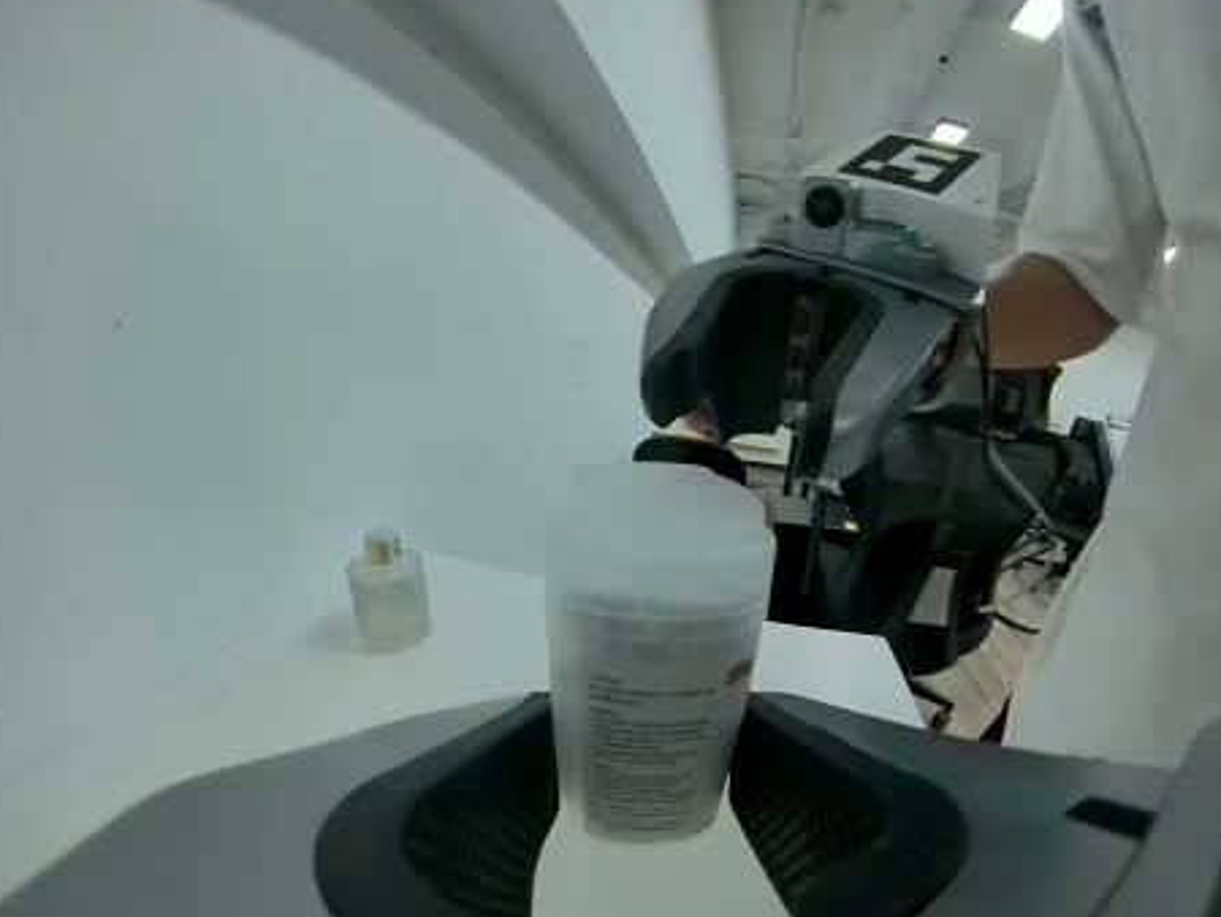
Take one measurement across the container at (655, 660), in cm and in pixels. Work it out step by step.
Actual size ≈ 3.9 cm
Edges: (549, 644), (754, 661)
Apparent size = √((754 − 549)² + (661 − 644)²) = 206 px
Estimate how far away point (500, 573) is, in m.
0.473
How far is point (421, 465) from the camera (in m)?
0.522
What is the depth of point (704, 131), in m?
1.451
